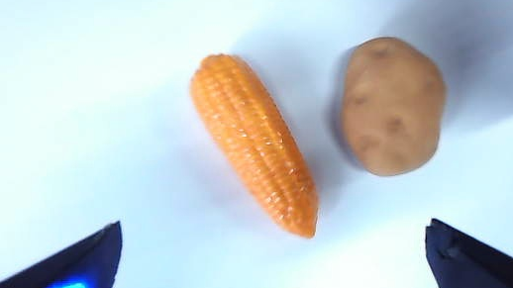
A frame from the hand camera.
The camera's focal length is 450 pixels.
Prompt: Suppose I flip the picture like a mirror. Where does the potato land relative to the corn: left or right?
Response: Left.

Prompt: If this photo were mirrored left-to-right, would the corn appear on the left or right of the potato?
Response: Right.

